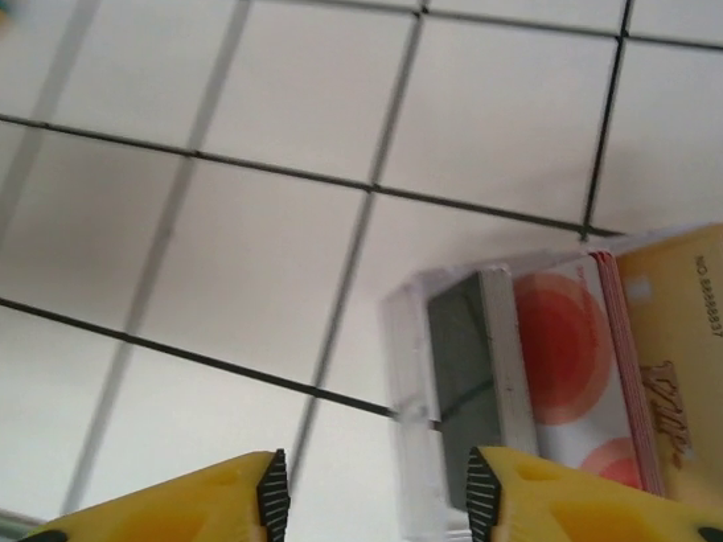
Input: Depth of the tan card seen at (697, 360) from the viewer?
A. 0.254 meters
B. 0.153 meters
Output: B
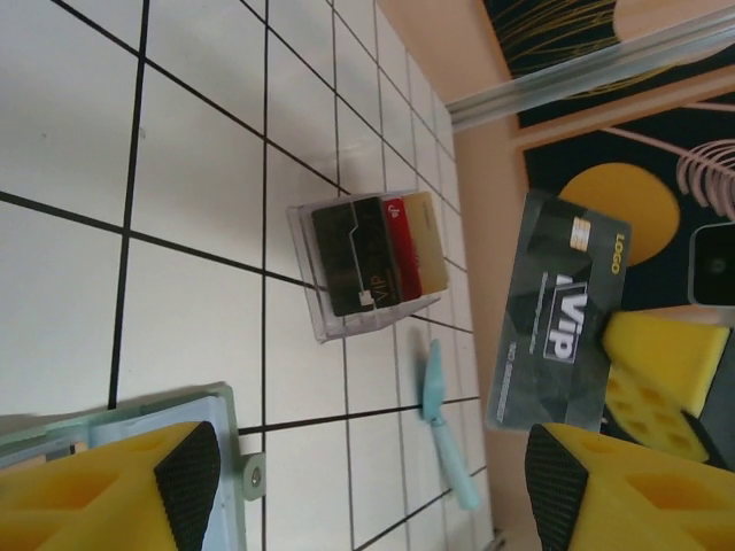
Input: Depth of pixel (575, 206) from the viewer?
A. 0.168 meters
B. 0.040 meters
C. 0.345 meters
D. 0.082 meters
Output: A
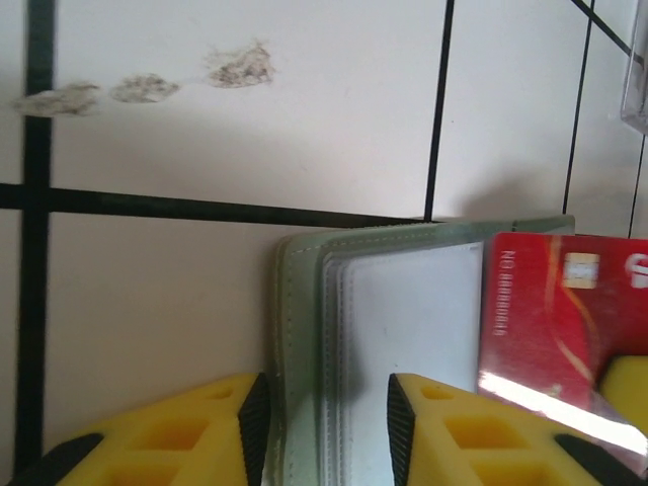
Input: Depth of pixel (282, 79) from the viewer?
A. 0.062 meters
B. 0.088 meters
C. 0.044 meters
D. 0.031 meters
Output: B
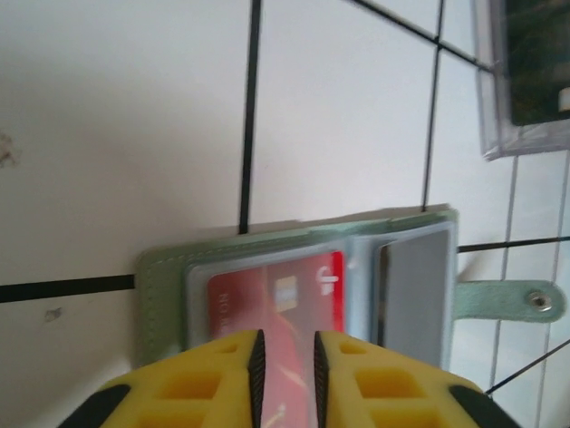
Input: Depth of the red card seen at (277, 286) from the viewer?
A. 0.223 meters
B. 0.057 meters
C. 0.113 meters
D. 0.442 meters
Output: C
